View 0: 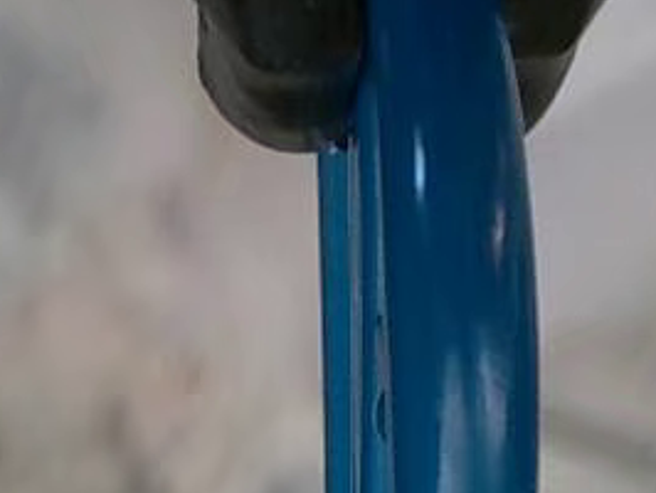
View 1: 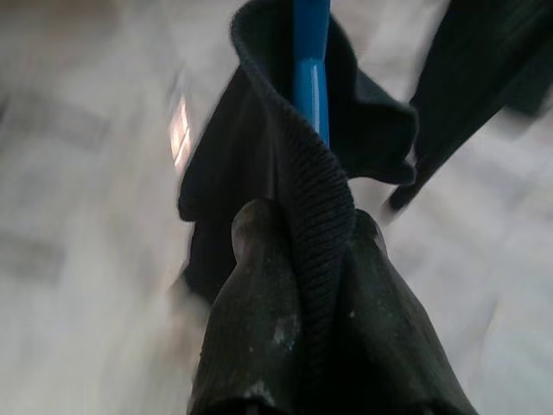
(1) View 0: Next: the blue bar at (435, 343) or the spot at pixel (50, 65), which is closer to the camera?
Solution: blue bar at (435, 343)
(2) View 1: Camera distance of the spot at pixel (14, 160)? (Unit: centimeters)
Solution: 94.7
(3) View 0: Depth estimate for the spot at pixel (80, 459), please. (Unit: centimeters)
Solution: 99.3
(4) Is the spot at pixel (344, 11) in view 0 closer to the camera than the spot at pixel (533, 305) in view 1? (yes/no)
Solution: Yes
